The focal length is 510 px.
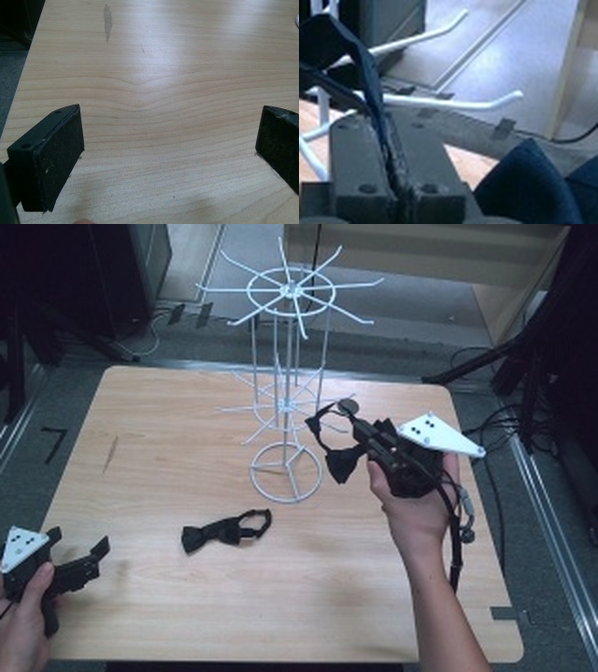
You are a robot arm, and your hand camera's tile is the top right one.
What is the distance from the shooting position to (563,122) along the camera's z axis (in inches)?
69.69

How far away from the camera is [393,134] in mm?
103

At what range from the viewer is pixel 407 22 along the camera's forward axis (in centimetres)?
210.7

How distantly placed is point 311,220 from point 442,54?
2.092 m

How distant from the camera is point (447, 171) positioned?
8.7 cm

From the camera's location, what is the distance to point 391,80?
1.929 metres

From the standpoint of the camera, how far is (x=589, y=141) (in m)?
1.716

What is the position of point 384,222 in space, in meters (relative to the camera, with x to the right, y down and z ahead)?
(-0.010, 0.018, 0.080)

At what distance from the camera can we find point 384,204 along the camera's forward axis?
0.079 m

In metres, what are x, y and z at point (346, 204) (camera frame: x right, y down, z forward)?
(-0.016, 0.015, 0.078)

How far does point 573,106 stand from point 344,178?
5.914 feet

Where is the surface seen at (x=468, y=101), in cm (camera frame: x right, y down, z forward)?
(5.9, -3.5, 185.3)

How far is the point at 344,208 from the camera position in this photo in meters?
0.078

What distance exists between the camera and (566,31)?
7.911ft
